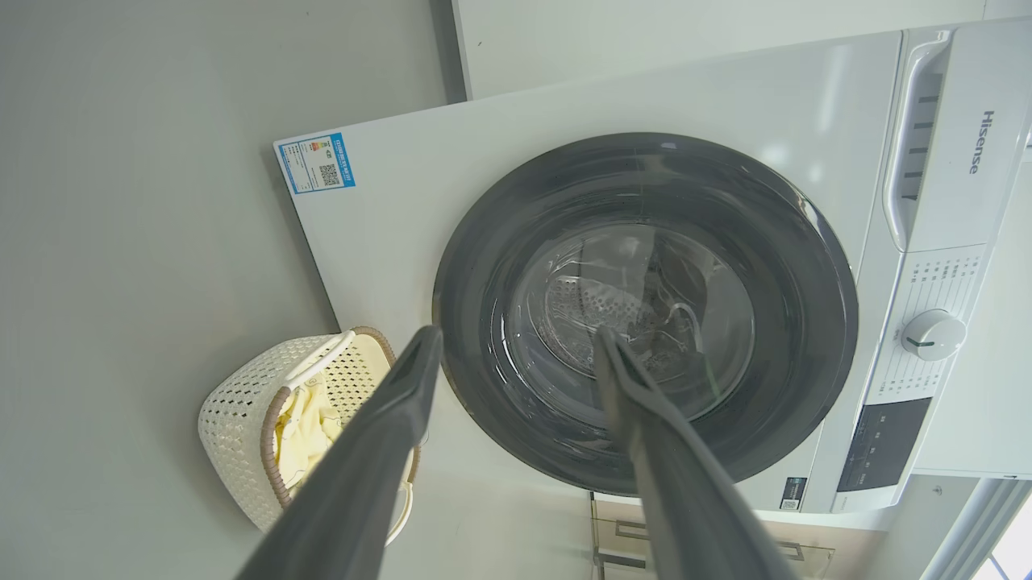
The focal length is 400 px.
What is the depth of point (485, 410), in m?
0.548
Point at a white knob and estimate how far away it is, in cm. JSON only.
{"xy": [933, 334], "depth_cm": 41.2}
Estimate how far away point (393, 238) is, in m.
0.506
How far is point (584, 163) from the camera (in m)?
0.398
